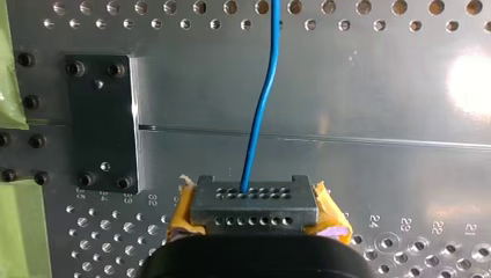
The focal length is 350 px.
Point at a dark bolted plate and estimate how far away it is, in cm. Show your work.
Location: (100, 122)
Opposite edges: (97, 55), (106, 190)
Span in the image = sqrt((106 - 97)**2 + (190 - 55)**2) = 135 px
Actual span ~ 9.8 cm
Depth = focal length * actual span / span in the image = 350 * 9.8 / 135 = 25.4 cm
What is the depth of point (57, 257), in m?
0.29
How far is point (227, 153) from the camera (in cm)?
24.4
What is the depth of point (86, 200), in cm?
27.4
